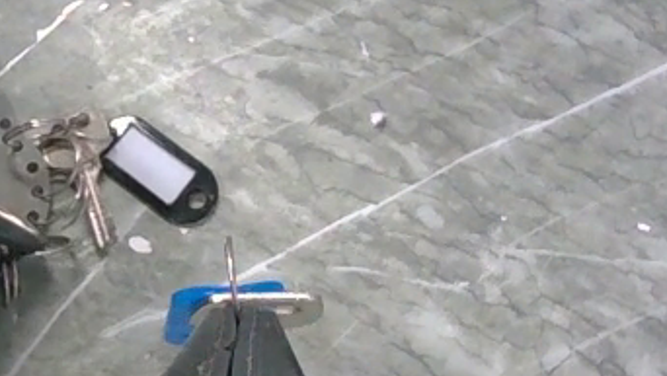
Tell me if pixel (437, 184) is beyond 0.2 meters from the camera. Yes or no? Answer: Yes
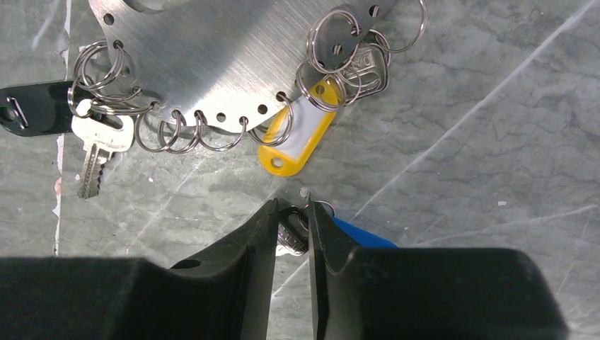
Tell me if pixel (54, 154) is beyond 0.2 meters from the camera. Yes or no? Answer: No
